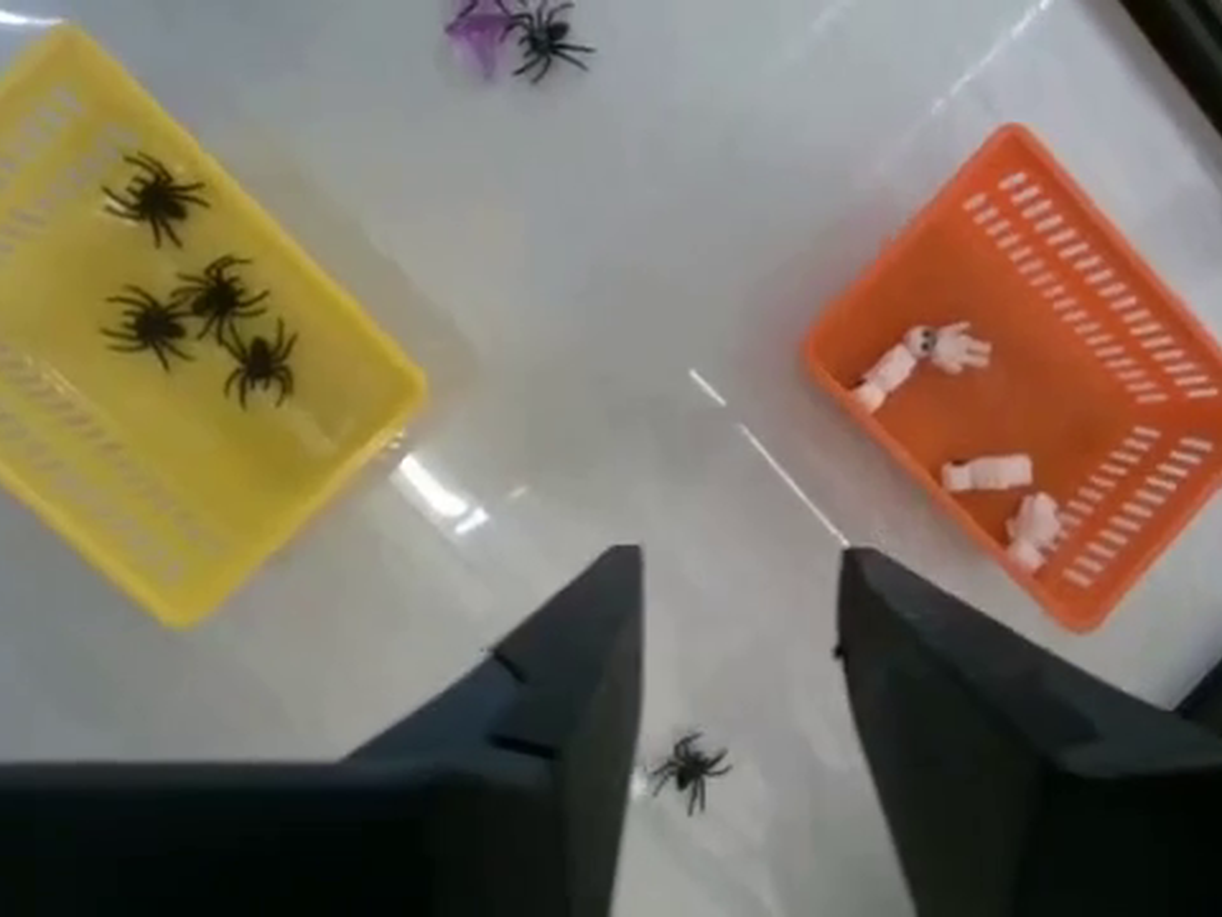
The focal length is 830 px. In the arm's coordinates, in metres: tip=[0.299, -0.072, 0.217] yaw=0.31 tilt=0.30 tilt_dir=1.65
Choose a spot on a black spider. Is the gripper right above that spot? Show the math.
Black spider: at (688, 765)
Spot straight below the gripper: (672, 464)
Gap right in the image ≈ 0.007 m
Gap up in the image ≈ -0.126 m
Image right, in the arm's axes = (cos(yaw), sin(yaw)) = (cos(0.31), sin(0.31)) = (0.952, 0.305)
Image up, in the arm's axes = (-sin(yaw), cos(yaw)) = (-0.305, 0.952)
Move = gap right × image right + gap up × image up = 0.007 × (0.952, 0.305) + (-0.126) × (-0.305, 0.952) = (0.045, -0.118) m
Target = tip + move = (0.299, -0.072) + (0.045, -0.118) = (0.344, -0.190) m
Distance to move = √(0.045² + (-0.118)²) = 0.126 m
Lined up (within 0.02 m)? 0.126 ≥ 0.02, so no
